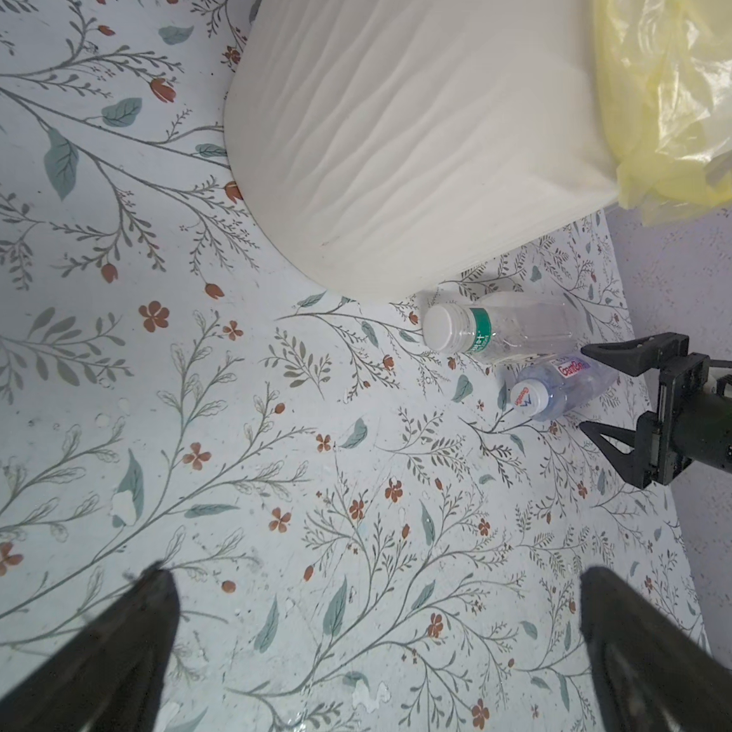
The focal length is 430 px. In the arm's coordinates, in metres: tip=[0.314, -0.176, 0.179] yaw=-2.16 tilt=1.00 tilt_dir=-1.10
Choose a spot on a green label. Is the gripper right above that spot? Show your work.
Green label: at (481, 329)
Going straight down, the gripper lands at: (175, 555)
Error right in the picture ~ 0.213 m
Error up in the picture ~ 0.160 m
Picture right, in the arm's axes = (cos(yaw), sin(yaw)) = (cos(-2.16), sin(-2.16)) = (-0.556, -0.831)
Picture up, in the arm's axes = (-sin(yaw), cos(yaw)) = (0.831, -0.556)
Move = error right * picture right + error up * picture up = 0.213 * (-0.556, -0.831) + 0.160 * (0.831, -0.556) = (0.015, -0.266) m
New position = tip + move = (0.314, -0.176) + (0.015, -0.266) = (0.329, -0.442) m
Distance to move = sqrt(0.015**2 + (-0.266)**2) = 0.266 m
Lined up (within 0.02 m)? 0.266 >= 0.02, so no
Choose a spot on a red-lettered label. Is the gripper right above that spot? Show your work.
Red-lettered label: at (572, 368)
Going straight down, the gripper lands at: (175, 555)
Error right in the picture ~ 0.342 m
Error up in the picture ~ 0.148 m
Picture right, in the arm's axes = (cos(yaw), sin(yaw)) = (cos(-2.16), sin(-2.16)) = (-0.556, -0.831)
Picture up, in the arm's axes = (-sin(yaw), cos(yaw)) = (0.831, -0.556)
Move = error right * picture right + error up * picture up = 0.342 * (-0.556, -0.831) + 0.148 * (0.831, -0.556) = (-0.067, -0.366) m
New position = tip + move = (0.314, -0.176) + (-0.067, -0.366) = (0.247, -0.542) m
Distance to move = sqrt((-0.067)**2 + (-0.366)**2) = 0.372 m
Lined up (within 0.02 m)? 0.372 >= 0.02, so no
